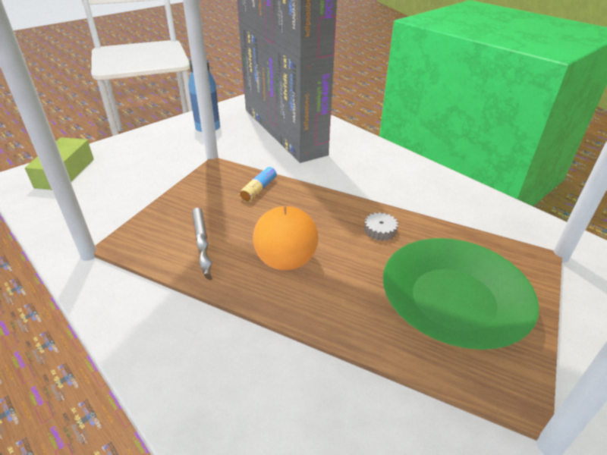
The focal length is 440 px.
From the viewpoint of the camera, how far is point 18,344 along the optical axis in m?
1.401

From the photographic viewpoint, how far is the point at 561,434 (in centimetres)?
31.2

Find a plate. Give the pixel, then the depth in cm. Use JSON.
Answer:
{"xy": [460, 293], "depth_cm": 44.5}

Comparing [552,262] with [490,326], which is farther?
[552,262]

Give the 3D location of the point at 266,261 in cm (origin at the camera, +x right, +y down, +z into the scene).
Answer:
(-3.7, 3.4, 45.1)

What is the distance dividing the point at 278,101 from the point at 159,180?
0.209 meters

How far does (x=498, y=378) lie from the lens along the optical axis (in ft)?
1.231

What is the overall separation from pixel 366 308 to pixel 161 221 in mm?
271

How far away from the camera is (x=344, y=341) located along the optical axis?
403 mm

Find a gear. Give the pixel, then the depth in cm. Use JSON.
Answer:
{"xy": [381, 226], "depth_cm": 51.5}

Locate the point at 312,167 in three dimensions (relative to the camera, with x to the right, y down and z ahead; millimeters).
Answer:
(13, -89, 653)

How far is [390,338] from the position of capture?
0.406m

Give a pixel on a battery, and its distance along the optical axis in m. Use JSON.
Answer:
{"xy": [258, 184], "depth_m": 0.575}

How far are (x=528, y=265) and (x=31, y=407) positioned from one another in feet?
4.399

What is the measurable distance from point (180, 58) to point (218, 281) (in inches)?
77.52

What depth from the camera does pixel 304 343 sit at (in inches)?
16.02

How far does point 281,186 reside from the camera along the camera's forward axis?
1.971 feet

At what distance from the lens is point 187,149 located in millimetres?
692

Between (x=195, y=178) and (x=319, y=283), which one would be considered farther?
(x=195, y=178)

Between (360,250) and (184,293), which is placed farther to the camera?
(360,250)
